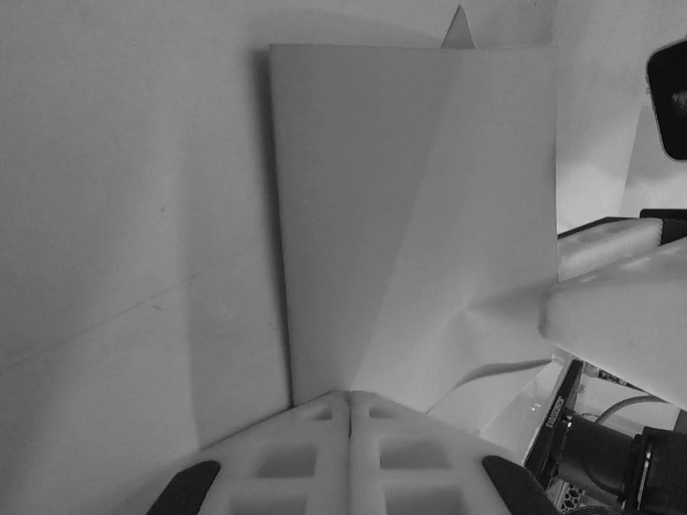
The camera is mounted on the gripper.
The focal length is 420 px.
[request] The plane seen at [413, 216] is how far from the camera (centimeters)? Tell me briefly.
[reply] 9.5 cm.
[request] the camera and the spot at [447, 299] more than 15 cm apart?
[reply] No
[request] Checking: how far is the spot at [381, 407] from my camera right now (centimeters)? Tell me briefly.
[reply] That's 8.2 cm.
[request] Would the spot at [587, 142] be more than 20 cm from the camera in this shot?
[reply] Yes
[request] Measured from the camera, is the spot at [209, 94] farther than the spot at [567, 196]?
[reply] No
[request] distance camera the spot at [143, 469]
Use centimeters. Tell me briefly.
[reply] That's 6.1 cm.
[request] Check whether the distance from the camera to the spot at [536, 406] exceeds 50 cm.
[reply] No
